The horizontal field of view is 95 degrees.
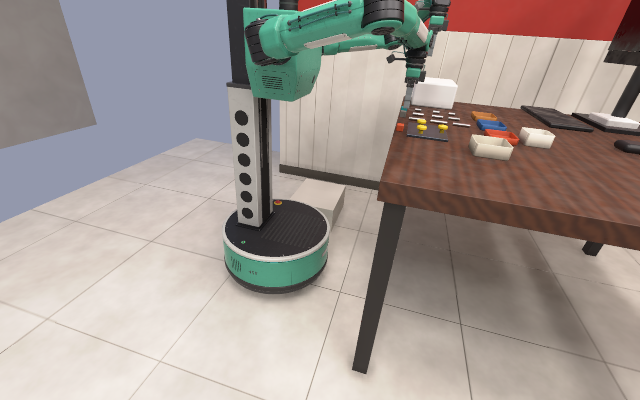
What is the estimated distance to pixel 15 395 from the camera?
104.1 cm

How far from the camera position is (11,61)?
9.392 ft

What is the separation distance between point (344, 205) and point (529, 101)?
147.4cm

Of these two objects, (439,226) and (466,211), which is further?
(439,226)

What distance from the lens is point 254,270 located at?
139.4cm

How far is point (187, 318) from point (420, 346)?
106.2 centimetres

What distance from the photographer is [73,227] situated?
1.895 metres

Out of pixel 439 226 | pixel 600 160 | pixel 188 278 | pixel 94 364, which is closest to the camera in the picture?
pixel 600 160

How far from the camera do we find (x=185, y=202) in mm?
2248

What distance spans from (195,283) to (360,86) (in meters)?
1.797

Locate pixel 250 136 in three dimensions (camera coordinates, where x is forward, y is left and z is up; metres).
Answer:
(1.299, 0.306, 0.279)

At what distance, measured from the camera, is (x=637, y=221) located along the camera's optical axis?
651 millimetres

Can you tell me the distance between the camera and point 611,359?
1.310m

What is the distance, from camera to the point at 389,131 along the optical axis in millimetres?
2384

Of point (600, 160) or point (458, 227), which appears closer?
point (600, 160)

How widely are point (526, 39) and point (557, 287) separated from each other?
60.47 inches

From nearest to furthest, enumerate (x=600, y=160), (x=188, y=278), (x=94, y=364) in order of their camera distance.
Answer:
1. (x=600, y=160)
2. (x=94, y=364)
3. (x=188, y=278)

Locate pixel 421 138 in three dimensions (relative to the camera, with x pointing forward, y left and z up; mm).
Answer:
(1104, -380, 230)

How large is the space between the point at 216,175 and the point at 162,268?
4.021 ft

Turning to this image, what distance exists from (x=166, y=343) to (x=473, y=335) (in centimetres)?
137.0

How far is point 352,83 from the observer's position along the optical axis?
229.8 centimetres

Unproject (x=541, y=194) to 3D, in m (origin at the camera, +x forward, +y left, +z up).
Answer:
(0.742, -0.557, 0.014)

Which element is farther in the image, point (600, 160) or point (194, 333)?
point (194, 333)
